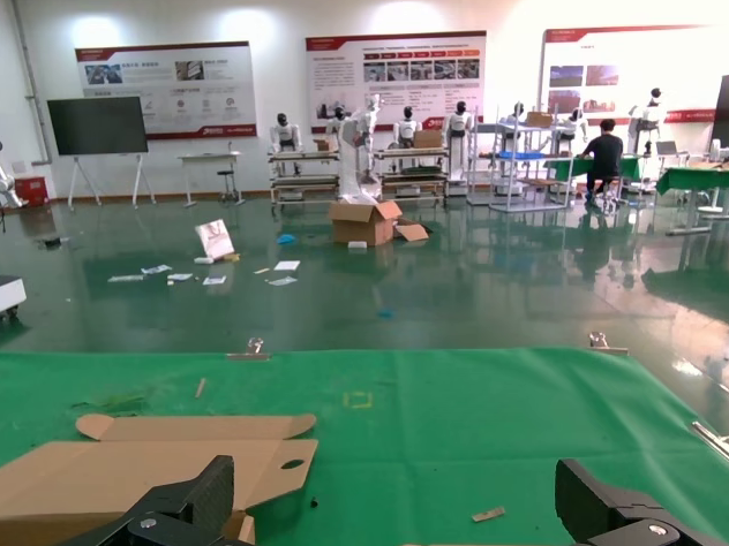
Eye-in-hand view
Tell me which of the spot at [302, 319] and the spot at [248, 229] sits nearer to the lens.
The spot at [302, 319]
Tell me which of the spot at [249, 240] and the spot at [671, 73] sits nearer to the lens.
The spot at [249, 240]
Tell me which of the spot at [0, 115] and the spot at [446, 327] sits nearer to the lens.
The spot at [446, 327]
